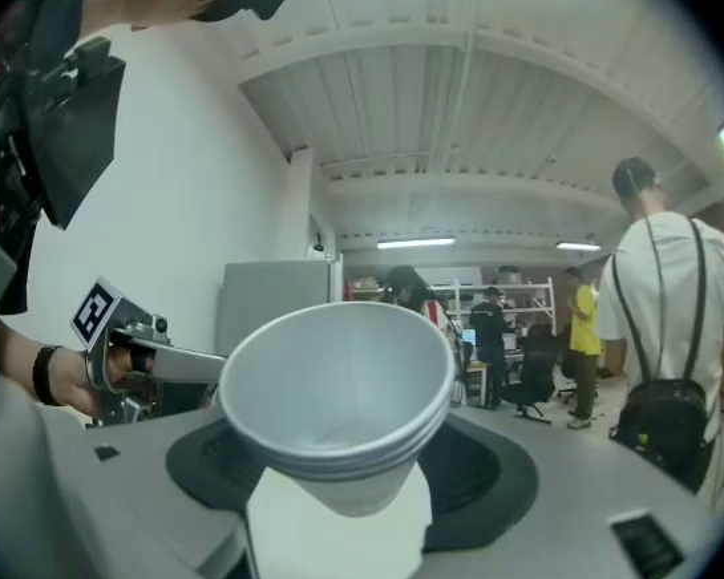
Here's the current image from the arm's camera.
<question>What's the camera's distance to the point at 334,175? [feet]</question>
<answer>7.2</answer>
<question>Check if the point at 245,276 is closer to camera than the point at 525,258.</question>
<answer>yes</answer>
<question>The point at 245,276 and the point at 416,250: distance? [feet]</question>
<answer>11.6</answer>
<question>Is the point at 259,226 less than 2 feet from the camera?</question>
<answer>no</answer>
